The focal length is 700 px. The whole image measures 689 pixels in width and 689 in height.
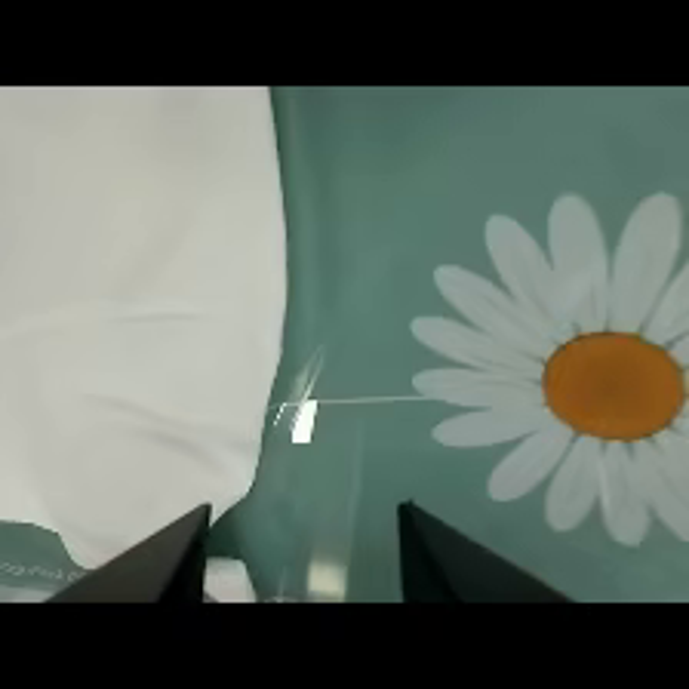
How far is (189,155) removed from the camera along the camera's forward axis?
0.790ft

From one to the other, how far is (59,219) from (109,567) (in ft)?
0.582

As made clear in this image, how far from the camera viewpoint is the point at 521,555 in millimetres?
289

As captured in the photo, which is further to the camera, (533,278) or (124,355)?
(124,355)

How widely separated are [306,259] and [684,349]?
0.400 feet

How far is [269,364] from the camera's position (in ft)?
0.893

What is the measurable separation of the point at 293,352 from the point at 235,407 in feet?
0.137

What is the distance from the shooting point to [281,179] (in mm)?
233

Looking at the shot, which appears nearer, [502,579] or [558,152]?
[502,579]

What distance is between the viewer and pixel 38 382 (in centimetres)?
33.9

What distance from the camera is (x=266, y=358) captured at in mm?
271

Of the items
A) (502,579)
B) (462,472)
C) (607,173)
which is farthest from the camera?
(462,472)

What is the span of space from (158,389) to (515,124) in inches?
7.05

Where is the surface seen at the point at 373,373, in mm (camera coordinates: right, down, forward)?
(27, -3, 256)

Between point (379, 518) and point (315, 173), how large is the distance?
0.152 metres

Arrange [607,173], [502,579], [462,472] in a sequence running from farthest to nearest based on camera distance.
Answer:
1. [462,472]
2. [607,173]
3. [502,579]

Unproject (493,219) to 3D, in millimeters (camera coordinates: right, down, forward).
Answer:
(59, -49, 213)

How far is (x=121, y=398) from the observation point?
318 millimetres

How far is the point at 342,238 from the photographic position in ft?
0.761

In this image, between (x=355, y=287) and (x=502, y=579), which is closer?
(x=502, y=579)

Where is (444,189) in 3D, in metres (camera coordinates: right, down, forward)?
(0.044, -0.058, 0.211)

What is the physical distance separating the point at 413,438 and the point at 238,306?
0.277 ft

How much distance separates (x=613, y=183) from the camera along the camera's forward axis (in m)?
0.196
